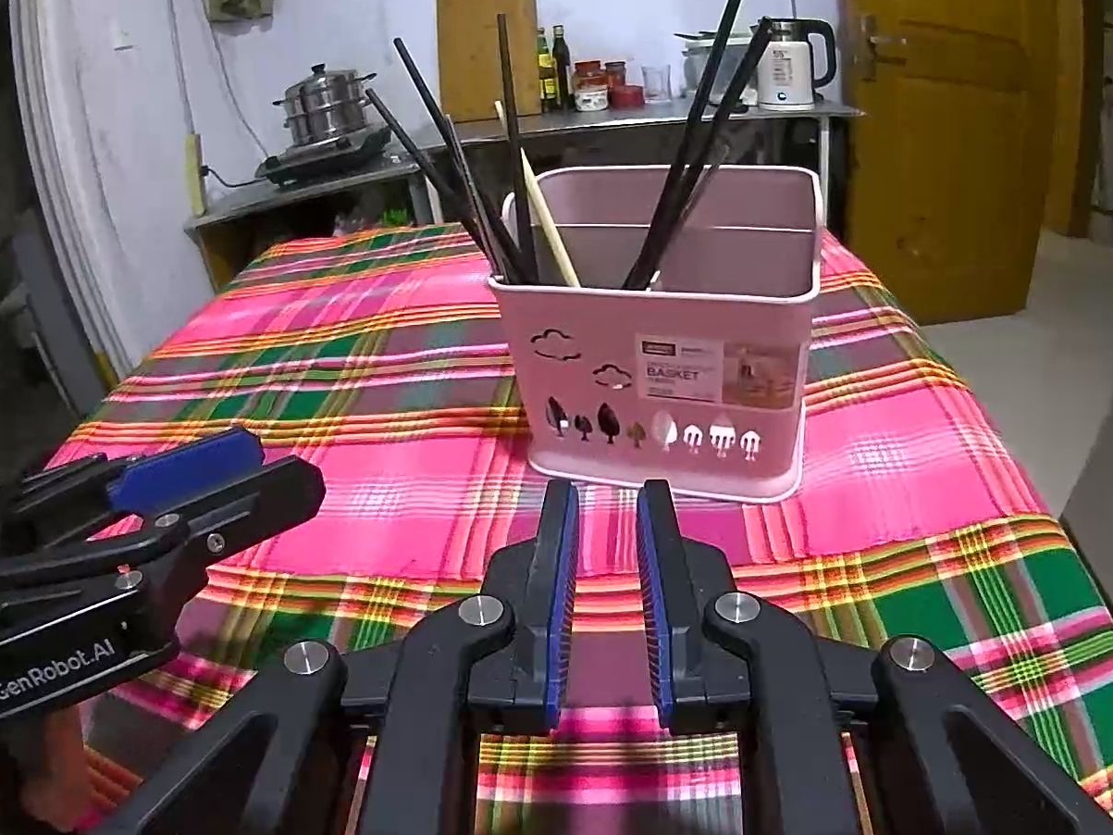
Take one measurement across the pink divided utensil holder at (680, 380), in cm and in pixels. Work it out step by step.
Real size ~ 13.6 cm
Opposite edges: (502, 320), (809, 336)
Apparent size = sqrt((809 - 502)**2 + (336 - 320)**2) = 307 px
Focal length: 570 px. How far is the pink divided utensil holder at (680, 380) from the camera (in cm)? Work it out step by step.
Distance = focal length * real size / apparent size = 570 * 13.6 / 307 = 25.3 cm
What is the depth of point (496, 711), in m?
0.063
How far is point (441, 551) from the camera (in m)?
0.257
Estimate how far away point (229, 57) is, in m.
1.402
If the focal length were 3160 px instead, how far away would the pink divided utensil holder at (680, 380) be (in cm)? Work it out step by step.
Distance = focal length * real size / apparent size = 3160 * 13.6 / 307 = 140.0 cm
